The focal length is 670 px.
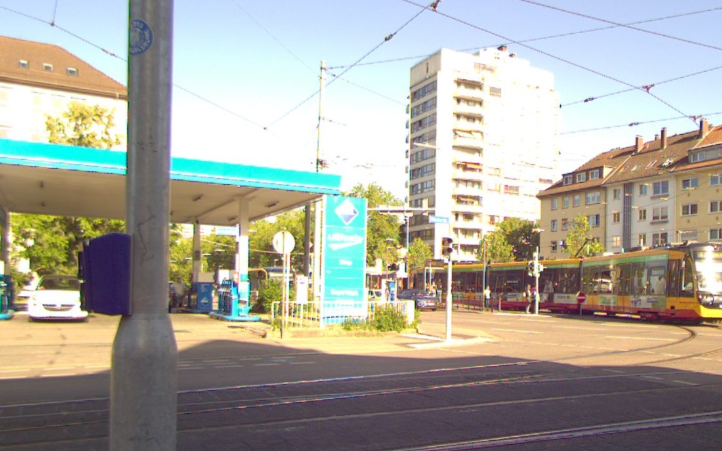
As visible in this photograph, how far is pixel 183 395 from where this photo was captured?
8.17 m

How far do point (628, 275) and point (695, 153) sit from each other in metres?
44.1

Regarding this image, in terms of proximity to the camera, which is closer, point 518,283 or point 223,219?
point 223,219

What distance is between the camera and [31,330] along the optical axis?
17.9 metres

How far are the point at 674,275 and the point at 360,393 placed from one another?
78.3 ft

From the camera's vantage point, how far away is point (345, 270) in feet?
65.7

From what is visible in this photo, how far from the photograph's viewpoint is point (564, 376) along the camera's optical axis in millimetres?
9592

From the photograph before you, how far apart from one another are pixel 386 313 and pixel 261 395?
1152 centimetres

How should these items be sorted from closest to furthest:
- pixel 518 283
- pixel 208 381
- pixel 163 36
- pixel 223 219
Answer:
pixel 163 36 < pixel 208 381 < pixel 223 219 < pixel 518 283

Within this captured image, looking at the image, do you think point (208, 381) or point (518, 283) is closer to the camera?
point (208, 381)

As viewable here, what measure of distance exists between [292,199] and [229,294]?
4.83m

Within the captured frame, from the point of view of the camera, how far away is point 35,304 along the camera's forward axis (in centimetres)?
2177

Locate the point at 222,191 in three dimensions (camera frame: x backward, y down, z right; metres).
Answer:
(-27.31, -1.20, -5.38)

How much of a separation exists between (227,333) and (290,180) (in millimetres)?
7654

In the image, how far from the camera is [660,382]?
30.0ft

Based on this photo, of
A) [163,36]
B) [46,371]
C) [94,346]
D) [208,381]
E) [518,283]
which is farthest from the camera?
[518,283]

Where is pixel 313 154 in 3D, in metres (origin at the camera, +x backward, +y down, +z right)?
(-33.07, -3.26, -2.19)

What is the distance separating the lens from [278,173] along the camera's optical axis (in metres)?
23.8

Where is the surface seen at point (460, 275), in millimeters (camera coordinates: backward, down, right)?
(-51842, 3806, 7874)

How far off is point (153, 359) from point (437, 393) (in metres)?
6.93

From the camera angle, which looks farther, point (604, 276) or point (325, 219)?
point (604, 276)

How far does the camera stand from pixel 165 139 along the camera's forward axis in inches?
72.6

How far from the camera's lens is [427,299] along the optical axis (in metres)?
46.2
